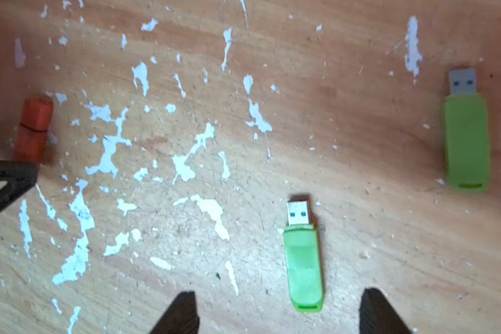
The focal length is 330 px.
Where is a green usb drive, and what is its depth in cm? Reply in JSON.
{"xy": [464, 105], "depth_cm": 16.3}
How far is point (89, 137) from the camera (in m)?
0.220
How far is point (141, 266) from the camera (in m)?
0.213
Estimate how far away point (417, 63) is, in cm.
17.5
